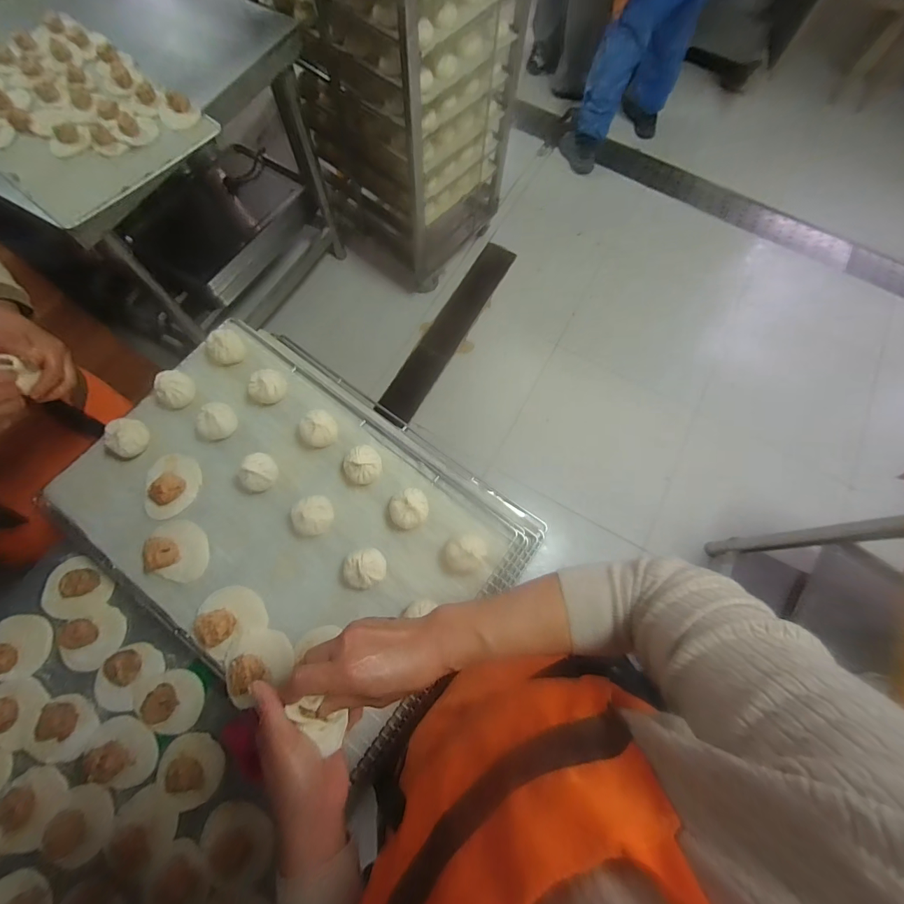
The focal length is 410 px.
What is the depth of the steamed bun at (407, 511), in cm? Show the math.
Edges: (407, 488), (407, 531)
Real span ≈ 6.2 cm
Span in pixels = 531 - 488 = 43 px
Distance = focal length · real span / span in pixels = 410 · 6.2 / 43 = 59.1 cm
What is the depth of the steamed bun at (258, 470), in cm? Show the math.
Edges: (237, 473), (278, 472)
Real span ≈ 6.1 cm
Span in pixels = √((278 - 237)² + (473 - 472)²) = 41 px
Distance = focal length · real span / span in pixels = 410 · 6.1 / 41 = 61.0 cm
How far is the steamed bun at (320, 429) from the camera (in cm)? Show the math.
Edges: (297, 429), (338, 429)
Real span ≈ 6.3 cm
Span in pixels = 338 - 297 = 41 px
Distance = focal length · real span / span in pixels = 410 · 6.3 / 41 = 63.0 cm
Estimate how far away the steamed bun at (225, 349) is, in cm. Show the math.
Edges: (204, 347), (246, 347)
Real span ≈ 6.7 cm
Span in pixels = 246 - 204 = 42 px
Distance = focal length · real span / span in pixels = 410 · 6.7 / 42 = 65.4 cm
